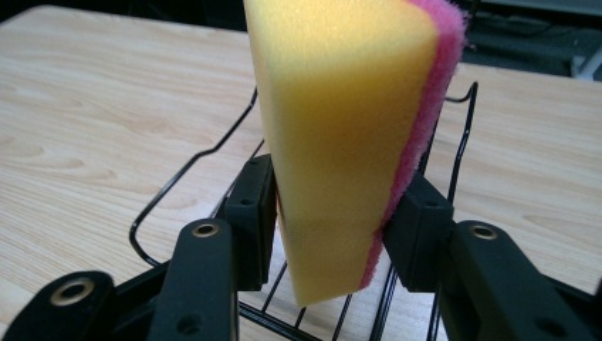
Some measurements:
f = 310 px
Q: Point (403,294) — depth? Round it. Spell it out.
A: eighteen centimetres
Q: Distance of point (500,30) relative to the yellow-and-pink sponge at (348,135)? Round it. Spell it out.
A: one hundred ninety-five centimetres
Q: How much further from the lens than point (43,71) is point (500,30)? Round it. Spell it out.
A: one hundred nineteen centimetres
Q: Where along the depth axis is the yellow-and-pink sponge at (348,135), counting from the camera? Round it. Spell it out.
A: five centimetres
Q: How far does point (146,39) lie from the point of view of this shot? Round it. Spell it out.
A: forty centimetres
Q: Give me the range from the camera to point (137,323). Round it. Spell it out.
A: six centimetres
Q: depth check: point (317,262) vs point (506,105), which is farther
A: point (506,105)
